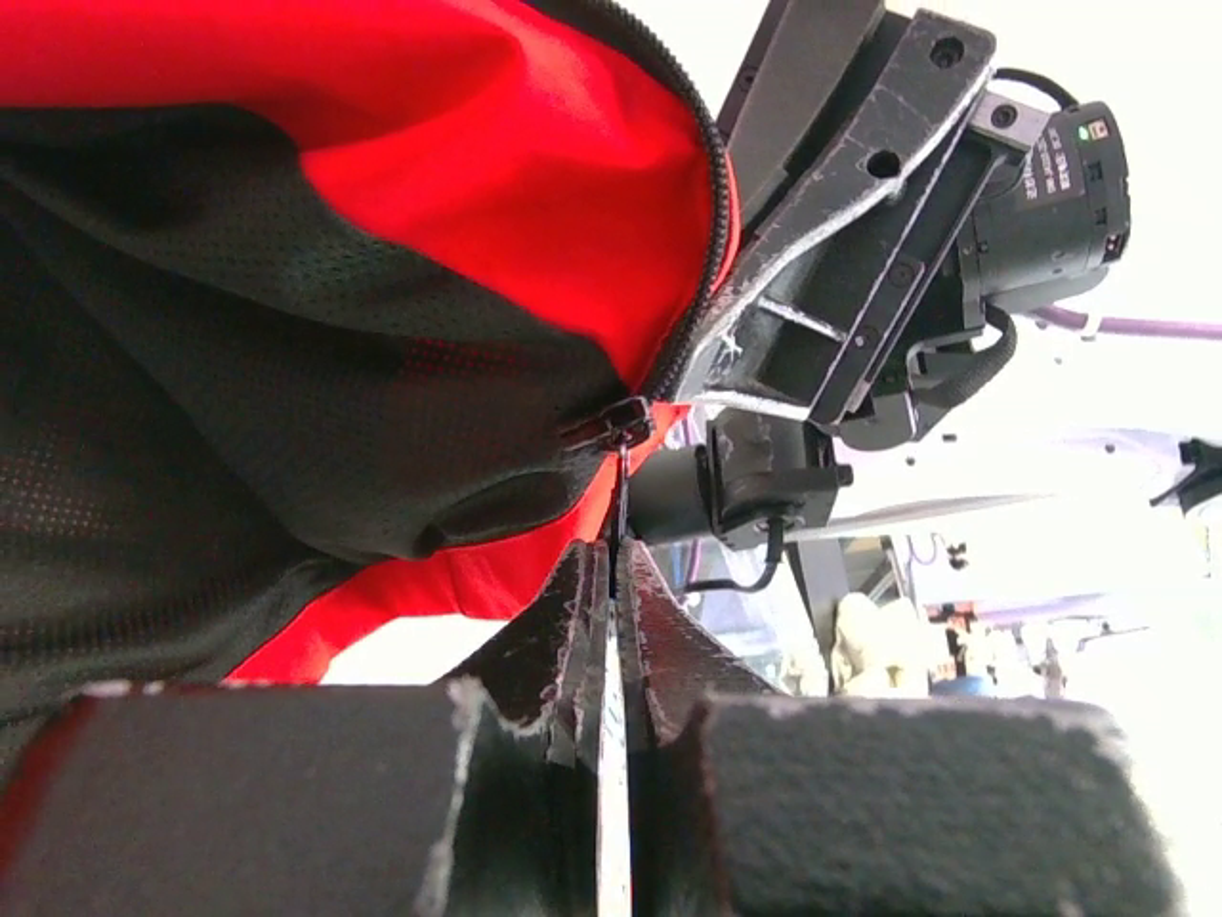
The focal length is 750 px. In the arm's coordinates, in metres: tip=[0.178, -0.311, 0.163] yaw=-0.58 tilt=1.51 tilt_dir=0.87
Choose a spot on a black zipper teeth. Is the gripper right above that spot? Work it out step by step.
Black zipper teeth: pixel (663, 381)
Going straight down, the gripper lands at: (161, 654)
Gap right in the picture ≈ -0.019 m (measured in the arm's xy plane; from this camera angle, the point appears right of the landing spot)
Gap up in the picture ≈ 0.025 m
Picture right, in the arm's axes = (cos(yaw), sin(yaw)) = (cos(-0.58), sin(-0.58)) = (0.836, -0.548)
Picture up, in the arm's axes = (-sin(yaw), cos(yaw)) = (0.548, 0.836)
Move = gap right × picture right + gap up × picture up = -0.019 × (0.836, -0.548) + 0.025 × (0.548, 0.836) = (-0.002, 0.031) m
New position = tip + move = (0.178, -0.311) + (-0.002, 0.031) = (0.176, -0.280) m
Length of the move = √((-0.002)² + 0.031²) = 0.031 m
Lined up (within 0.02 m)? 0.031 ≥ 0.02, so no
